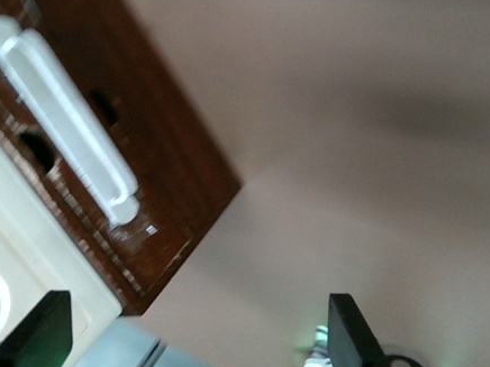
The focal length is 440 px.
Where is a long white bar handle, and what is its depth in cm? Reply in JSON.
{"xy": [64, 121], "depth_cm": 37.7}
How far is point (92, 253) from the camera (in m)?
0.385
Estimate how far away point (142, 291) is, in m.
0.408
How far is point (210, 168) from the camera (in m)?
0.516
